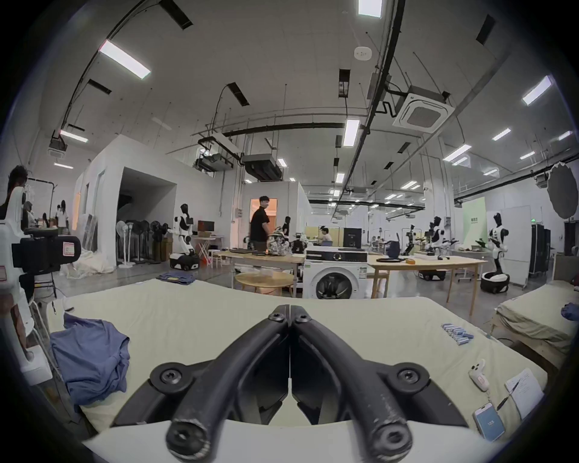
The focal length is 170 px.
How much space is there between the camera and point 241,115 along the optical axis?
532.3 cm

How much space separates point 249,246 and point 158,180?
11.545 feet

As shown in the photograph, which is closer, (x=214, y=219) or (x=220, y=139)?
(x=220, y=139)

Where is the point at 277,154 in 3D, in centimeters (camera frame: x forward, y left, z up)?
(840.8, 64.0, 403.1)

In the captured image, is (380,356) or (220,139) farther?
(220,139)

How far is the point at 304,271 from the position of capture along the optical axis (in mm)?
1557

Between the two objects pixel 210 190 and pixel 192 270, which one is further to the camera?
pixel 210 190

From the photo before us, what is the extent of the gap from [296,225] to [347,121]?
13.916 ft

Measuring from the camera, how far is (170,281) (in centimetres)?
101.1

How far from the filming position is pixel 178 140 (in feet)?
20.79

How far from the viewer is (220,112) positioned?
5072 mm

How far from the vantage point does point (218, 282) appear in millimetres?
2927

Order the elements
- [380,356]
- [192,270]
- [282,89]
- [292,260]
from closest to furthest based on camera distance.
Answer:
[380,356]
[292,260]
[192,270]
[282,89]

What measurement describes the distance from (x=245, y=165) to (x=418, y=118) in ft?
17.34

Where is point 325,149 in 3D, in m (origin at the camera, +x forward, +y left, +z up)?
(7.714, -1.761, 4.070)

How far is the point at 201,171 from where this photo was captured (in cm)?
594.0

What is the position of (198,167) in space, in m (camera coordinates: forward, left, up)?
(5.638, 3.440, 2.449)

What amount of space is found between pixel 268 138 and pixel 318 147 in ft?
7.99

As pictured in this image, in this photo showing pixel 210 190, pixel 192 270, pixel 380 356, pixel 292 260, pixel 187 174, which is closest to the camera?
pixel 380 356

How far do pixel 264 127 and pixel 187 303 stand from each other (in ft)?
14.62

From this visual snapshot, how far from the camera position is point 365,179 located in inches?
336.37

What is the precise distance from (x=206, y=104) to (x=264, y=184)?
3969 mm

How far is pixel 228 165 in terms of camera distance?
5.82 meters
